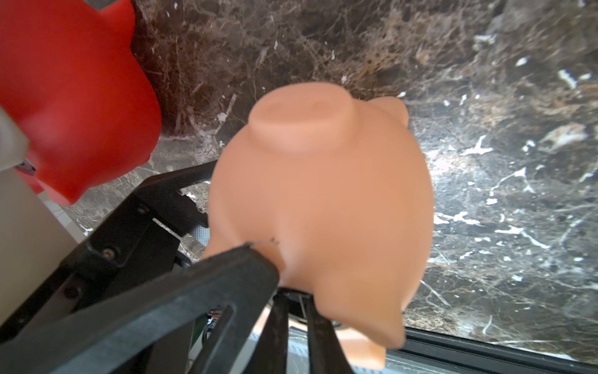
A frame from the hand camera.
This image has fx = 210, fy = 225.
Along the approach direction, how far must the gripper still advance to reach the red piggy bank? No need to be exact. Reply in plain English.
Still 6 centimetres.
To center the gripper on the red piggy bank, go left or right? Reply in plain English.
Left, that's it.
